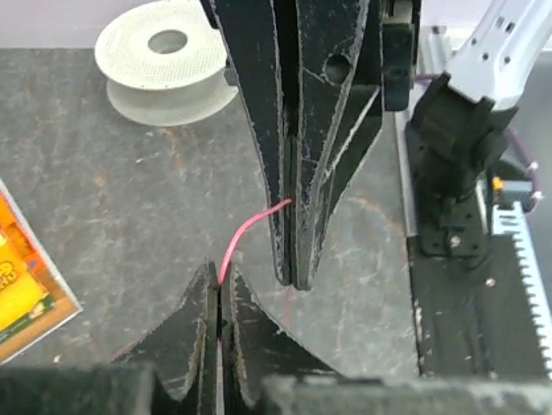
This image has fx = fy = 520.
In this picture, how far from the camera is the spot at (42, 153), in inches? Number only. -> 26.1
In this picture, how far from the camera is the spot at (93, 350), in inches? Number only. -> 19.8
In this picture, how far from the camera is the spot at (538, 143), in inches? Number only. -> 26.2
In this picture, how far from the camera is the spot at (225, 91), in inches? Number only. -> 28.2
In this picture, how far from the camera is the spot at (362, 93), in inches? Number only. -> 7.7
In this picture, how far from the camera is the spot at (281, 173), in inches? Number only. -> 6.9
